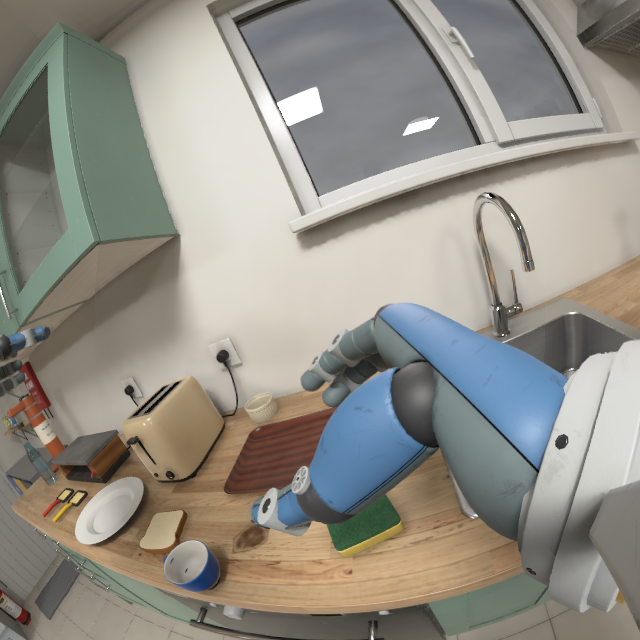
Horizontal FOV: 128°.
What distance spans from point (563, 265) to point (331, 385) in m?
0.83

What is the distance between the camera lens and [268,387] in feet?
2.79

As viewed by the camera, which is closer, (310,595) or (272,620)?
(310,595)

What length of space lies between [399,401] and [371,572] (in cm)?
32.4

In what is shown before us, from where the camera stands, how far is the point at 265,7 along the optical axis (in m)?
0.56

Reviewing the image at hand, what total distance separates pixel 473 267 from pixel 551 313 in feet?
0.87

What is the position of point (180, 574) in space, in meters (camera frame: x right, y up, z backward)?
(-0.218, -0.398, -0.284)

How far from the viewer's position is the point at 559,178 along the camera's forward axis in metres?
0.56

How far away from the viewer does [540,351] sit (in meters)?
0.60

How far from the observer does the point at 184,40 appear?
0.53 meters

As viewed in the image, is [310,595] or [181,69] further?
[181,69]

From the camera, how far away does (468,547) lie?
237mm

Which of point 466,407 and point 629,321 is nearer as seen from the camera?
point 466,407

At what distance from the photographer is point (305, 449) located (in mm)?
562

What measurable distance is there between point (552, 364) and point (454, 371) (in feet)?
2.58

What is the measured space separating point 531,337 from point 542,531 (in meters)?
0.74

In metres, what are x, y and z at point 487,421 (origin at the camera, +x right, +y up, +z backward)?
(0.049, -0.030, -0.071)

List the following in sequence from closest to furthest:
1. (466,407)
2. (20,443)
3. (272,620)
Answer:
(466,407) < (272,620) < (20,443)

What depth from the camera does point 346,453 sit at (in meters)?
0.12

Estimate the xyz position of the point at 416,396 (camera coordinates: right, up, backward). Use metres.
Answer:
(0.038, -0.030, -0.105)

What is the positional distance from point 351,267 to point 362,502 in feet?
2.11

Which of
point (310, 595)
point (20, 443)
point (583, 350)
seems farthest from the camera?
point (20, 443)

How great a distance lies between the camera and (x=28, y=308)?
498 millimetres
